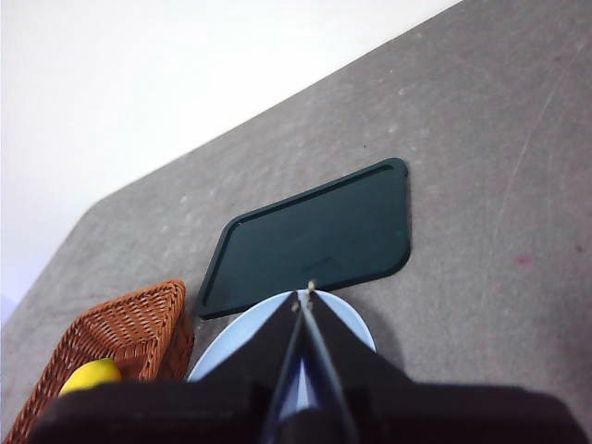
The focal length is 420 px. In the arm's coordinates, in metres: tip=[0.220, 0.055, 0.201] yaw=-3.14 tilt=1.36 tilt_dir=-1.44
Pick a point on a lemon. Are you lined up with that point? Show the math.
Lemon: pixel (90, 375)
Where the gripper would land if it went straight down: below the picture
Error right in the picture ≈ -0.342 m
Error up in the picture ≈ 0.180 m
Picture right, in the arm's axes = (cos(yaw), sin(yaw)) = (cos(-3.14), sin(-3.14)) = (-1.000, -0.002)
Picture up, in the arm's axes = (-sin(yaw), cos(yaw)) = (0.002, -1.000)
Move = error right * picture right + error up * picture up = -0.342 * (-1.000, -0.002) + 0.180 * (0.002, -1.000) = (0.342, -0.179) m
Goal = tip + move = (0.220, 0.055) + (0.342, -0.179) = (0.562, -0.124) m
Distance to move = sqrt(0.342^2 + (-0.179)^2) = 0.386 m
Lined up (within 0.02 m)? 0.386 >= 0.02, so no
